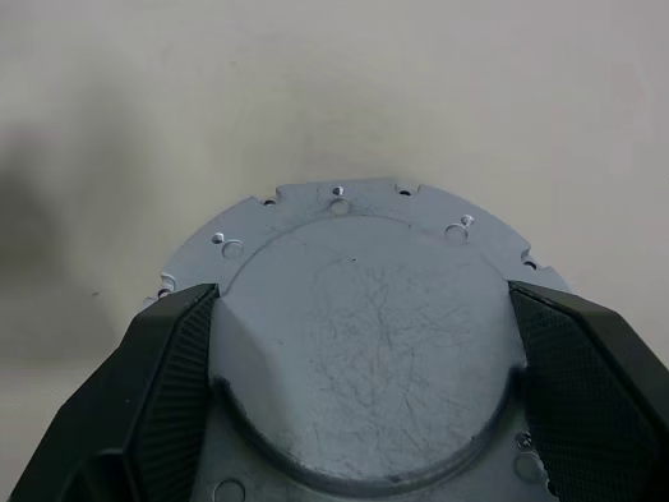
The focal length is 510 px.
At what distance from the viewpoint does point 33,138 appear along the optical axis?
168mm

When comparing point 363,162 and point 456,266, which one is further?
point 363,162

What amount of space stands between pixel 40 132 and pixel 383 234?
136 mm

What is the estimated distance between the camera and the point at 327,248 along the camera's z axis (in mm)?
103

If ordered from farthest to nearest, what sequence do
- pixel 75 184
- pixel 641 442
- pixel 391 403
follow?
pixel 75 184 → pixel 391 403 → pixel 641 442

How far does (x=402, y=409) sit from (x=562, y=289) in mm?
44

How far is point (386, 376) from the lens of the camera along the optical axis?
0.087m

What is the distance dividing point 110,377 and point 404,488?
0.152ft

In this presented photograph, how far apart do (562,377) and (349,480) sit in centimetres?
3.6

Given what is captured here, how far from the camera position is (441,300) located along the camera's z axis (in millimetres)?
96

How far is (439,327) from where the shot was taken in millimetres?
93

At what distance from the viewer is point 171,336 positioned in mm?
73

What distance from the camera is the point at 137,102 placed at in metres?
0.177

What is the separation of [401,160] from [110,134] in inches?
3.94

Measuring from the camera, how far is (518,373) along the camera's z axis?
90 mm

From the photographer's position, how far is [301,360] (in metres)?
0.088

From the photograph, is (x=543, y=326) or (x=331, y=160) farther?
(x=331, y=160)

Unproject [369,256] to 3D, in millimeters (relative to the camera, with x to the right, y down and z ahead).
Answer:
(7, 1, 102)

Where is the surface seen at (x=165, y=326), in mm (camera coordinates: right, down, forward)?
(-26, 12, 76)

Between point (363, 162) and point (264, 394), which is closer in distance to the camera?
point (264, 394)

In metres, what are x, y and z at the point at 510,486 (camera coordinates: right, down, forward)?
(0.028, 0.037, 0.081)

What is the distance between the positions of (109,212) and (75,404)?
104 mm

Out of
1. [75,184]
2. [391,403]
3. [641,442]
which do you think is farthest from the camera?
[75,184]
